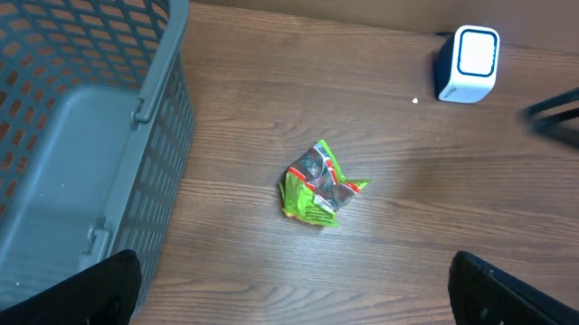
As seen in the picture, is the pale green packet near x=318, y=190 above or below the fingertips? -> above
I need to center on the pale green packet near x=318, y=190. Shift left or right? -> right
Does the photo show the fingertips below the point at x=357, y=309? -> no
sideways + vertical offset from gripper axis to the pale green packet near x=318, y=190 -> 44 millimetres right; 179 millimetres down
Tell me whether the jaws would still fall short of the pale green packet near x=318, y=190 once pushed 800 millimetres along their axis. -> no
